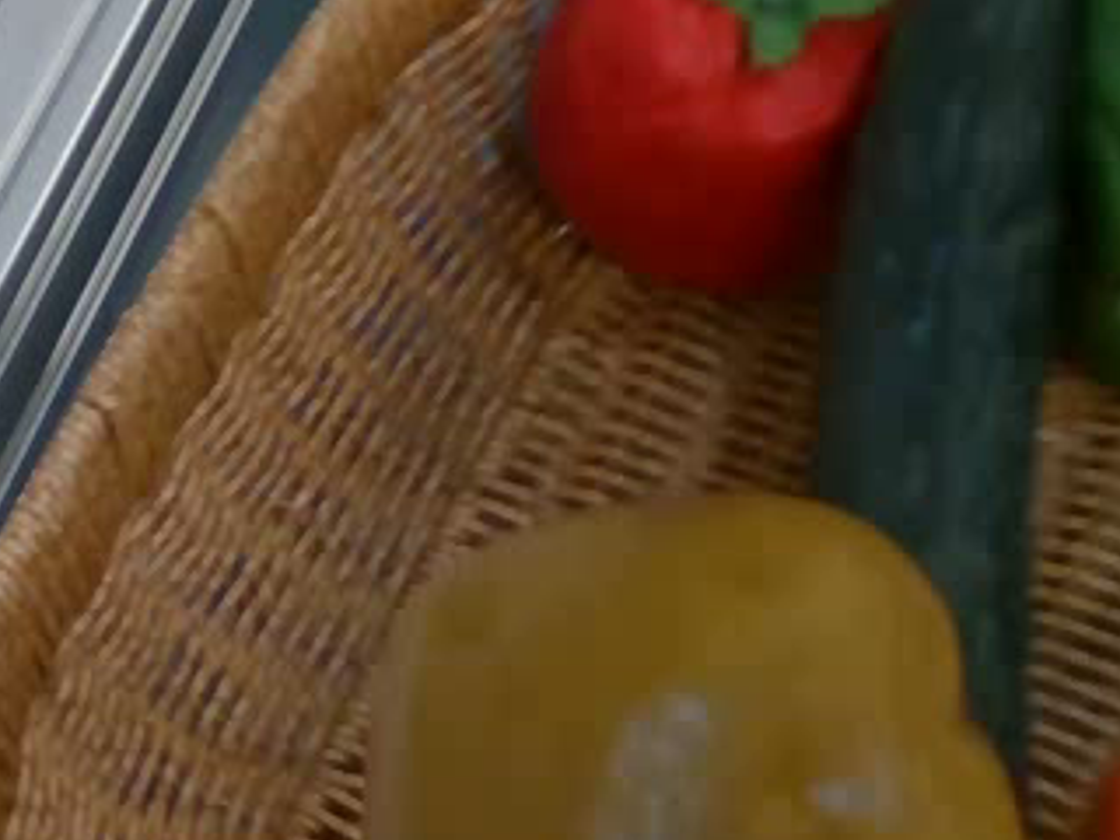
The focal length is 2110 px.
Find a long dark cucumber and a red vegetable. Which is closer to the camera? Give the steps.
Long dark cucumber: pixel (953, 239), depth ≈ 33.5 cm
Red vegetable: pixel (715, 40), depth ≈ 37.4 cm
Depths: 33.5 < 37.4
Closer to the camera: long dark cucumber
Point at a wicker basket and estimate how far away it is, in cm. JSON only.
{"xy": [372, 365], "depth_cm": 41.5}
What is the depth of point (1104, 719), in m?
0.371
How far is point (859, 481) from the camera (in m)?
0.325
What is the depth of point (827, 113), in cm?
37.0
